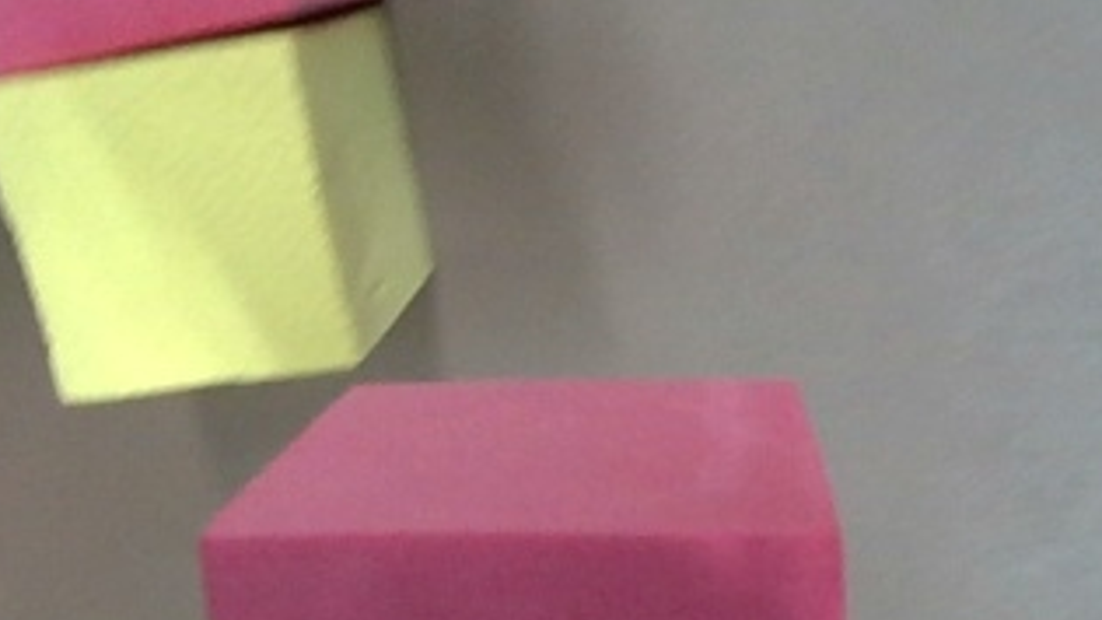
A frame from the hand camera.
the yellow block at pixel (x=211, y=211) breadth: 7.8 centimeters
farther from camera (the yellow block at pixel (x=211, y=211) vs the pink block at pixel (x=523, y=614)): the yellow block
